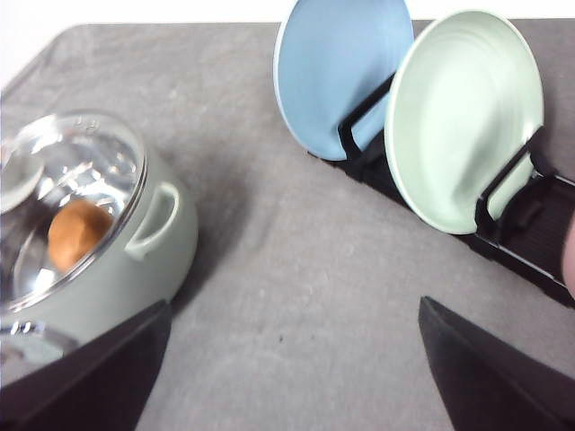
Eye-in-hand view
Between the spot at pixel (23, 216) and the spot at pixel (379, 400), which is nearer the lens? spot at pixel (379, 400)
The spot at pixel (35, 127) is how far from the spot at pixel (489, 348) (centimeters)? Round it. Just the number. 50
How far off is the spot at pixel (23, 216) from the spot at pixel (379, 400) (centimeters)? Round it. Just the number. 45
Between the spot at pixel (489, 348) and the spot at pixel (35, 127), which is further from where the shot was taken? spot at pixel (35, 127)
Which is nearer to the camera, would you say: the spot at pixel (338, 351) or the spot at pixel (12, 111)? spot at pixel (338, 351)
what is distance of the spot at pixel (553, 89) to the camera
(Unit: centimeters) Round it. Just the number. 50
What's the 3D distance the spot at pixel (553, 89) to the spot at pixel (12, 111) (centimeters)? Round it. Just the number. 91
